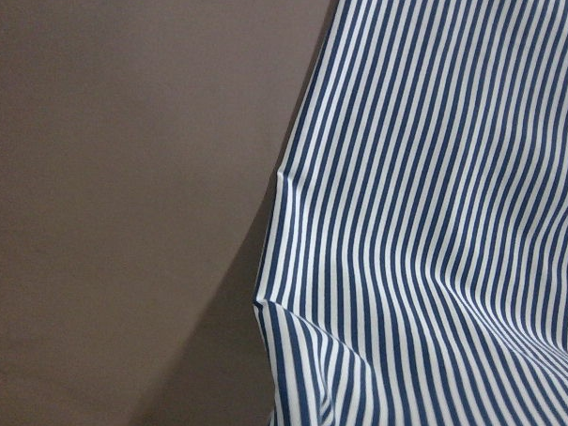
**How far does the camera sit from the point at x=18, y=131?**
21.6 centimetres

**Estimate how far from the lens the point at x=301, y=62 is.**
23.3 centimetres

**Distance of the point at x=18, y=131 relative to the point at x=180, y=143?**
8.0 centimetres

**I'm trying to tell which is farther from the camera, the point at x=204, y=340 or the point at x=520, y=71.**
the point at x=520, y=71

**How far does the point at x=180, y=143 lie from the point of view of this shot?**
22.6 centimetres

